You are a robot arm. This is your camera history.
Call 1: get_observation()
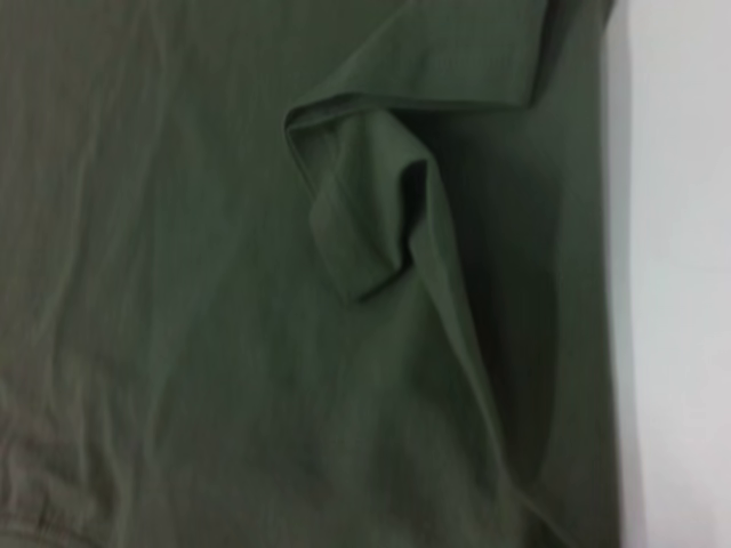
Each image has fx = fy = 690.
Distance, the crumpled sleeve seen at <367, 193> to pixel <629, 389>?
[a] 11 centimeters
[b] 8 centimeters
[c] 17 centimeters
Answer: [a] 11 centimeters
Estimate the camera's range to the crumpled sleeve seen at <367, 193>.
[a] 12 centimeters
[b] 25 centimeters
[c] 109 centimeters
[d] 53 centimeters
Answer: [b] 25 centimeters
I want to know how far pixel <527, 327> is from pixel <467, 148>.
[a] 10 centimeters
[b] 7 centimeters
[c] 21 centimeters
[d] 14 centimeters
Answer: [b] 7 centimeters
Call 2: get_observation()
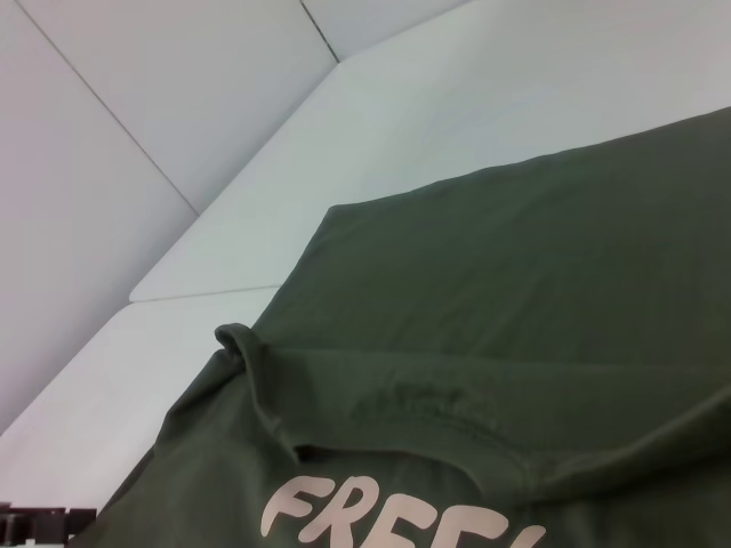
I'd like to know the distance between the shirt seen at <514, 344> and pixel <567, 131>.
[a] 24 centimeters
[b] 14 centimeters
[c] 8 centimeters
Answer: [a] 24 centimeters
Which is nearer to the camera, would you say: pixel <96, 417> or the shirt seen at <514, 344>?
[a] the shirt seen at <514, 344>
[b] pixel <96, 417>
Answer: [a] the shirt seen at <514, 344>
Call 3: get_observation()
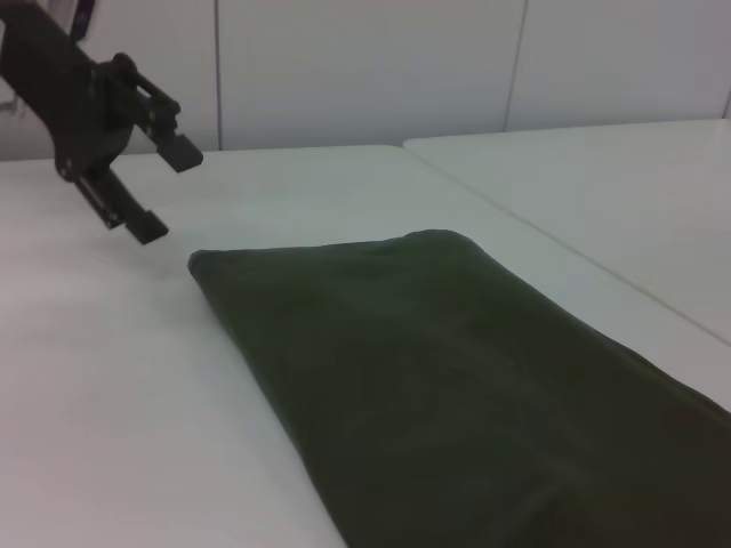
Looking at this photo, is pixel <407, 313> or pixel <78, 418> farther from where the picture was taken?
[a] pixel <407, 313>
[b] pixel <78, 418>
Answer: [a] pixel <407, 313>
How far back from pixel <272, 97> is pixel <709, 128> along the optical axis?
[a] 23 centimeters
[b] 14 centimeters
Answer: [a] 23 centimeters
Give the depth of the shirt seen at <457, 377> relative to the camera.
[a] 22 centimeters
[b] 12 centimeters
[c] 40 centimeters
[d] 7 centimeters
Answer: [c] 40 centimeters
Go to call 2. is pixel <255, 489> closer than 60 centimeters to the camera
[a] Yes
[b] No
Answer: [a] Yes
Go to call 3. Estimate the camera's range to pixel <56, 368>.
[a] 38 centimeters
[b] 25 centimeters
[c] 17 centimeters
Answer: [a] 38 centimeters
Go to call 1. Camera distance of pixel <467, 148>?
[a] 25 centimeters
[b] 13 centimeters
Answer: [a] 25 centimeters
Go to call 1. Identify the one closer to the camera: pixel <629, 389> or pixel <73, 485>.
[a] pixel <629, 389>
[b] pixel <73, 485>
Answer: [a] pixel <629, 389>
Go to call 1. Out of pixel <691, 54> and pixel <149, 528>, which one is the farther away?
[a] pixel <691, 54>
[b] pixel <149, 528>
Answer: [b] pixel <149, 528>
